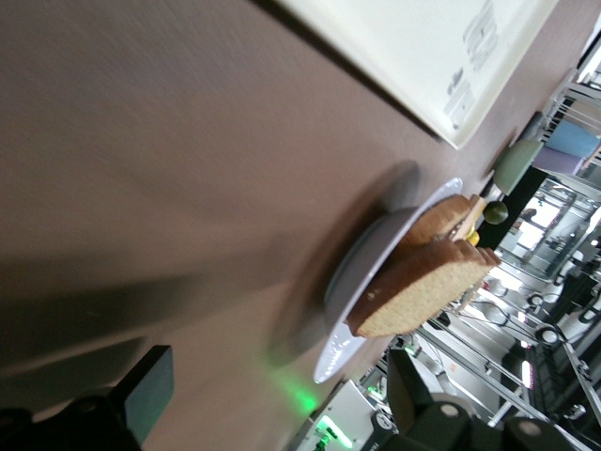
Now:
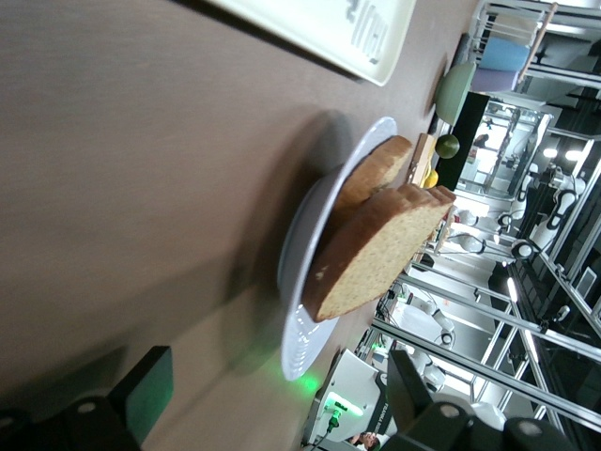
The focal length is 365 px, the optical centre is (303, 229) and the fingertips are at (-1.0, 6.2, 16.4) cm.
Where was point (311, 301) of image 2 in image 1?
[356, 316]
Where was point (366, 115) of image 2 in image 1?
[436, 169]
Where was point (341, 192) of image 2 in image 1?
[408, 231]
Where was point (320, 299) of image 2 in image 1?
[365, 316]
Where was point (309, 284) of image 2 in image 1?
[361, 300]
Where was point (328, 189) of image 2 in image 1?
[398, 226]
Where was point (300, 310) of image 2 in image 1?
[341, 322]
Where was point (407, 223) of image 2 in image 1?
[454, 272]
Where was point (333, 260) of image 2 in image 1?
[387, 286]
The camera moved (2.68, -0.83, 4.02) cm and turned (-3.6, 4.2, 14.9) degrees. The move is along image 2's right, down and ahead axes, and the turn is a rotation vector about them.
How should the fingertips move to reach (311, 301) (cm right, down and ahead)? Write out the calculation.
In image 1: (356, 316)
Lens distortion: small
Without the rotation = (356, 316) rotated by (3.6, -4.2, -14.9) degrees = (346, 279)
Parallax in x = 346 − 311 = 35 px
Pixels from centre = 346 − 303 = 43 px
Depth = (focal length × move right − pixels from centre × move ahead) ÷ parallax = (365 × 2.68 − 43 × 4.02) ÷ 35 = (978.2 − 172.86) ÷ 35 = 805.34 ÷ 35 = 23.0 cm
Right of the camera = (x − centre x) × depth ÷ focal length = (311 − 303) × 23.0 ÷ 365 = 0.5 cm
Down from the camera = (y − centre y) × depth ÷ focal length = (301 − 229) × 23.0 ÷ 365 = 4.5 cm
From the fingertips = (right, down, depth) − fingertips = (0.5, 4.5, 23.0) − (-1.0, 6.2, 16.4) = (1.5, -1.7, 6.6) cm
Between the fingers? no
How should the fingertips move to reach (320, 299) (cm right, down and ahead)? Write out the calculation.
In image 1: (365, 316)
Lens distortion: small
Without the rotation = (365, 316) rotated by (3.6, -4.2, -14.9) degrees = (354, 277)
Parallax in x = 354 − 320 = 34 px
Pixels from centre = 354 − 303 = 51 px
Depth = (focal length × move right − pixels from centre × move ahead) ÷ parallax = (365 × 2.68 − 51 × 4.02) ÷ 34 = (978.2 − 205.02) ÷ 34 = 773.18 ÷ 34 = 22.7 cm
Right of the camera = (x − centre x) × depth ÷ focal length = (320 − 303) × 22.7 ÷ 365 = 1.1 cm
Down from the camera = (y − centre y) × depth ÷ focal length = (299 − 229) × 22.7 ÷ 365 = 4.4 cm
From the fingertips = (right, down, depth) − fingertips = (1.1, 4.4, 22.7) − (-1.0, 6.2, 16.4) = (2.1, -1.8, 6.3) cm
Between the fingers? no
